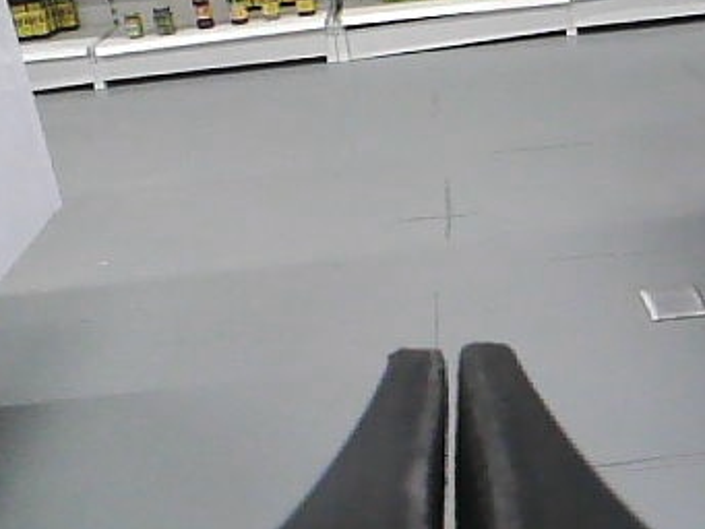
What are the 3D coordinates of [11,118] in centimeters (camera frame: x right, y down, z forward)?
(-57.8, -25.1, 178.8)

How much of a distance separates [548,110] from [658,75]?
0.44 meters

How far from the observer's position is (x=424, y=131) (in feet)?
9.92

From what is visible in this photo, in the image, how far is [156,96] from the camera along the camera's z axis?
12.348ft

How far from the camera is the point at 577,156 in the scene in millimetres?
2688

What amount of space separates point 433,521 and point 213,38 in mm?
3895

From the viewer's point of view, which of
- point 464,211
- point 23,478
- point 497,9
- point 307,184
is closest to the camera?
point 23,478

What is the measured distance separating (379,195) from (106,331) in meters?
0.79

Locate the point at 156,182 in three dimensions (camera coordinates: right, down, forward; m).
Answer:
(-0.555, -0.234, 2.948)

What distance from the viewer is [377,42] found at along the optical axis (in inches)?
150.49

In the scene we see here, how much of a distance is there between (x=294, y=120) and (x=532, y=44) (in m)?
1.03

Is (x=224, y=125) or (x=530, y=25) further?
(x=530, y=25)

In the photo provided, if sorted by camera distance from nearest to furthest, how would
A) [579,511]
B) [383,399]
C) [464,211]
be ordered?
[579,511] < [383,399] < [464,211]

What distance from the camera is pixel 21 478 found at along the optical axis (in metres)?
1.78

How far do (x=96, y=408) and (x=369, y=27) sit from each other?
2249 mm

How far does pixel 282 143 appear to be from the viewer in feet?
10.20

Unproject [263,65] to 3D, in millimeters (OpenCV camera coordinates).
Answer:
(-346, -771, 3935)

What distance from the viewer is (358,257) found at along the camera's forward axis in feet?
7.64

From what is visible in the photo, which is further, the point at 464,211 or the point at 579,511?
the point at 464,211

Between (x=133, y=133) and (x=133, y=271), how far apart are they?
1.08 metres

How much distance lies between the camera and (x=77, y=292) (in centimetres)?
238.8

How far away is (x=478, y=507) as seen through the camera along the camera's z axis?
0.10 meters
